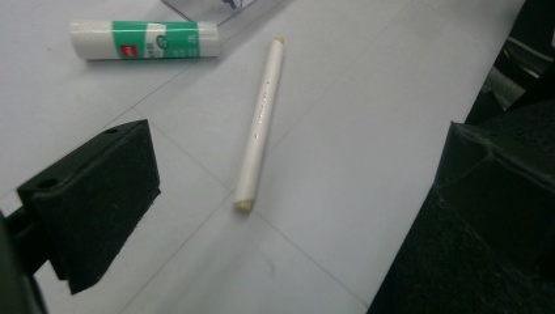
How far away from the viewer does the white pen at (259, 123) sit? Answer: 19.7 cm, roughly.
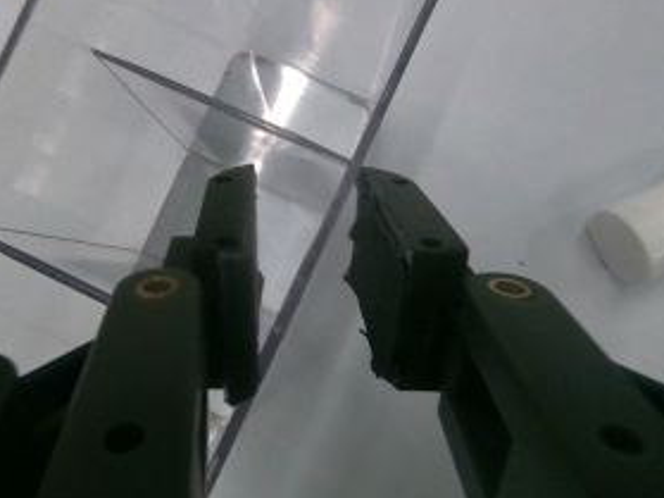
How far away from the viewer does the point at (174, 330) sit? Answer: 6.9 cm, roughly.
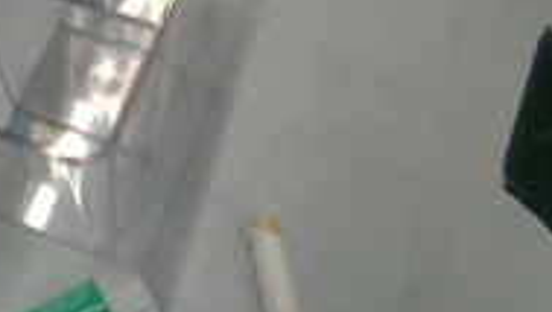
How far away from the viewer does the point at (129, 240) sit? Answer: 23.3 cm, roughly.
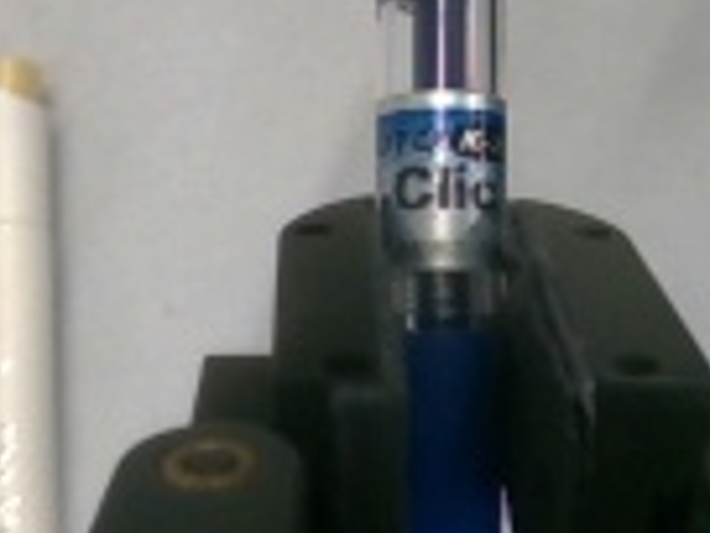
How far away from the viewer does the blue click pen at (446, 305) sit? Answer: 9.8 cm, roughly.
